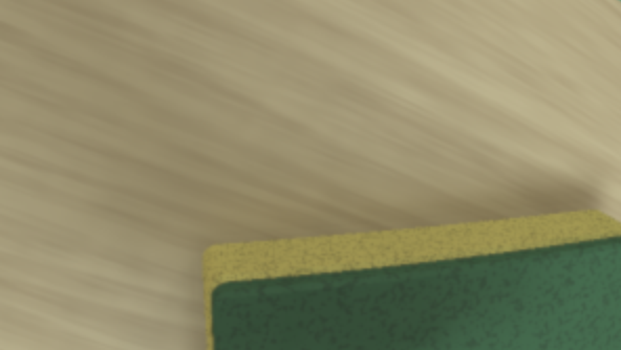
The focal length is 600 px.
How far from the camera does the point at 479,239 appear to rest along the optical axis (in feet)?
0.456

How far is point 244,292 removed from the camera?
113mm

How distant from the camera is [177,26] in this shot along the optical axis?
0.395 ft

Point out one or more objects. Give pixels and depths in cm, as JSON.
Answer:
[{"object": "sponge", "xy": [414, 340], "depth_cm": 12.6}]

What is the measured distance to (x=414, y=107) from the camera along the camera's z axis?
0.139 m

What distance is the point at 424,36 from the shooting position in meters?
0.135
